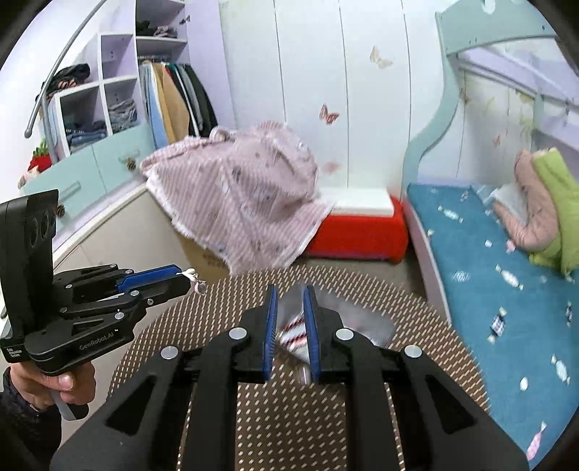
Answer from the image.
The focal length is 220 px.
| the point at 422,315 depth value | 28.9 centimeters |
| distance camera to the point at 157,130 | 89.6 centimeters |
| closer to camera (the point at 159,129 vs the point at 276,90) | The point at 159,129 |
